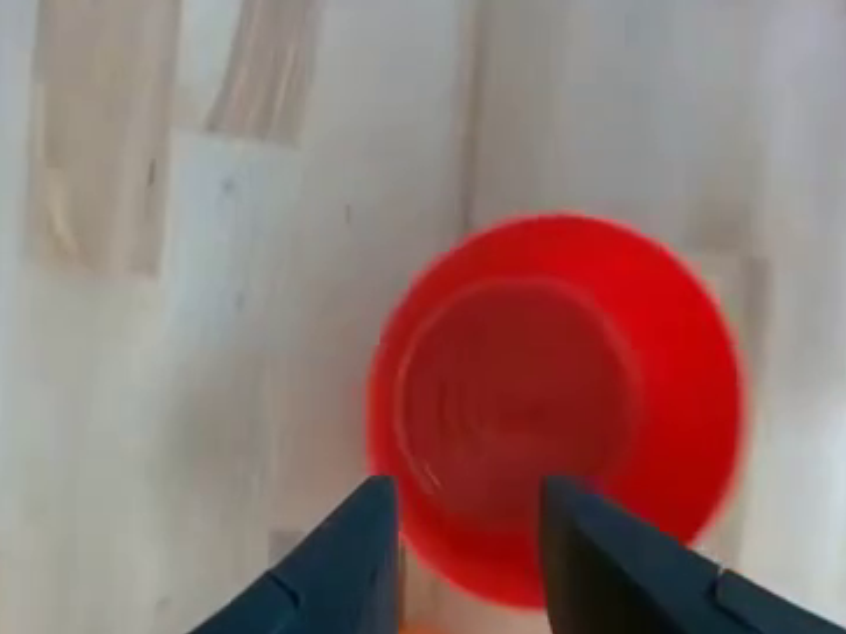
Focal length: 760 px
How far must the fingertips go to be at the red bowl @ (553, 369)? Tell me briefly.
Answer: Distance from the fingertips to the red bowl @ (553, 369): 6.4 inches.
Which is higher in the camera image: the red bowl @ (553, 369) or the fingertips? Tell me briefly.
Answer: In the camera image, the red bowl @ (553, 369) appears higher than the fingertips.
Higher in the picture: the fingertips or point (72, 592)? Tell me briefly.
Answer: The fingertips are higher in the picture.
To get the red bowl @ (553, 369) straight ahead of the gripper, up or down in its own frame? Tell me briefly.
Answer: Shift down.
